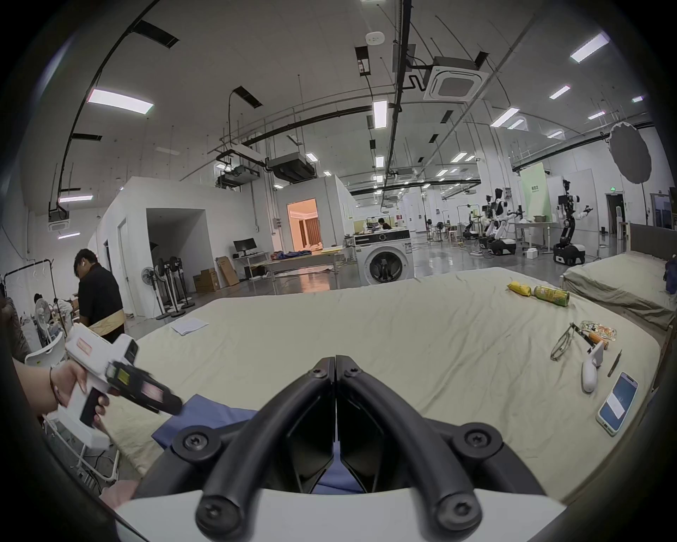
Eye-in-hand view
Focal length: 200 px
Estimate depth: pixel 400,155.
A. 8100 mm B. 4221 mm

A. 8100 mm

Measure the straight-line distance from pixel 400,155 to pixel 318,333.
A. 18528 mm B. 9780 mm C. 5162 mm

B. 9780 mm

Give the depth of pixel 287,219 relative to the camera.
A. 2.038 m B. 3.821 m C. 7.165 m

C. 7.165 m

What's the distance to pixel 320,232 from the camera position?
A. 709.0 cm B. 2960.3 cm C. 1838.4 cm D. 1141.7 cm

A. 709.0 cm

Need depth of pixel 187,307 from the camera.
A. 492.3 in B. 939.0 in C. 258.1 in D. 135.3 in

D. 135.3 in

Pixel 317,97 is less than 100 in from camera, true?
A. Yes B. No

B. No

